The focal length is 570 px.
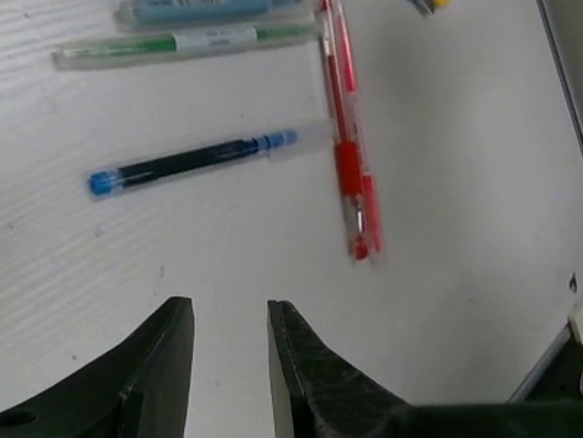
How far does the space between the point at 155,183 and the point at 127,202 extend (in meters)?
0.02

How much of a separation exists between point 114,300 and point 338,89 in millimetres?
174

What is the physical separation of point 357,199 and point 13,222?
18.4cm

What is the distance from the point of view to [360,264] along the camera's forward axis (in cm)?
33.1

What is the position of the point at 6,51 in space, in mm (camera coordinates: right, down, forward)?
(-110, -65, 216)

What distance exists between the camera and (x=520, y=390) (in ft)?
1.41

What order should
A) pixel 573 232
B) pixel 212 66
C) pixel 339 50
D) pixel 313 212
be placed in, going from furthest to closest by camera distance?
pixel 573 232, pixel 339 50, pixel 313 212, pixel 212 66

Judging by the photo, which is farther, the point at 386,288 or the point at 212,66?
the point at 386,288

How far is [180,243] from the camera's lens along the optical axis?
0.841ft

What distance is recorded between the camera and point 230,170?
0.28m

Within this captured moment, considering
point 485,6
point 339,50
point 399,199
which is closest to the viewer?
point 339,50

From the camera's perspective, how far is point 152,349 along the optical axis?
0.337ft

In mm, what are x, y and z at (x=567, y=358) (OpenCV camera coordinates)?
(222, 113, 469)

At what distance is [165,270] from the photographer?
0.25m

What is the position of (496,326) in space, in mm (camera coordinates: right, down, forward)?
(146, 77, 415)

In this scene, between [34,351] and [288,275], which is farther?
[288,275]

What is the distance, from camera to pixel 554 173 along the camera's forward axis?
0.50 m

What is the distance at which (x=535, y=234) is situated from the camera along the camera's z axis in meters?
0.47

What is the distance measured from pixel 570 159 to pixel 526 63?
0.322 feet

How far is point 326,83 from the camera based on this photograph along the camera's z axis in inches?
12.99

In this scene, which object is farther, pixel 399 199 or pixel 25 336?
pixel 399 199

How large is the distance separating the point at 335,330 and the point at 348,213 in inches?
2.62

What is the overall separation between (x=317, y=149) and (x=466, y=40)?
181 mm
